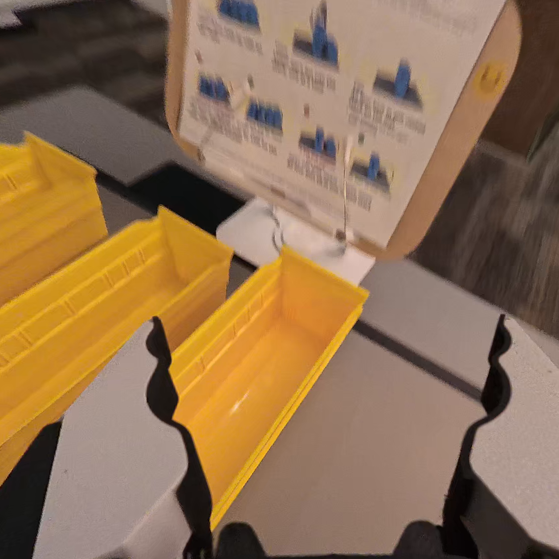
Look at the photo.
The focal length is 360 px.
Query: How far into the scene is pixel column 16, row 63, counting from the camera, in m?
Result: 2.439 m.
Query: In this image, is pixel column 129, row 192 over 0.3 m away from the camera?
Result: Yes.
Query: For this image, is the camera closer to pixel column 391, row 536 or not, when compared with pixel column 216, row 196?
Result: Yes.
